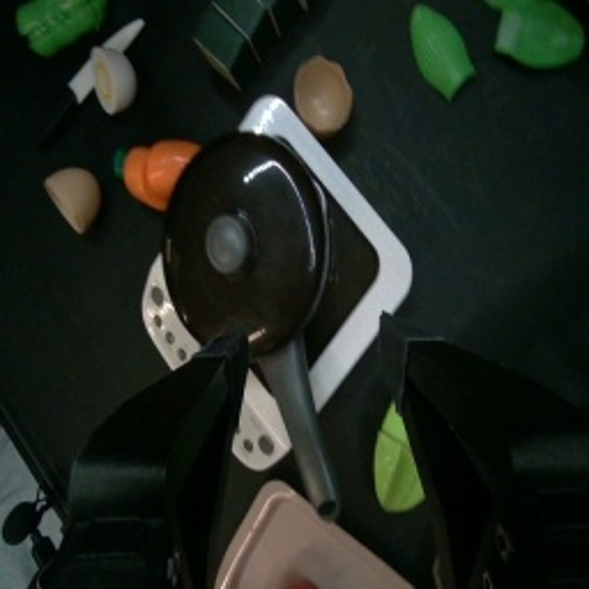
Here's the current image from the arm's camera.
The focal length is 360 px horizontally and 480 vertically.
Report the depth value at the cooker seen at <369, 277>. Roughly is fine.
=> About 272 mm.
Report the depth value at the spot at <442, 431>. Roughly is fine.
=> About 114 mm.
Report the depth value at the spot at <136, 500>. Roughly is fine.
=> About 70 mm.
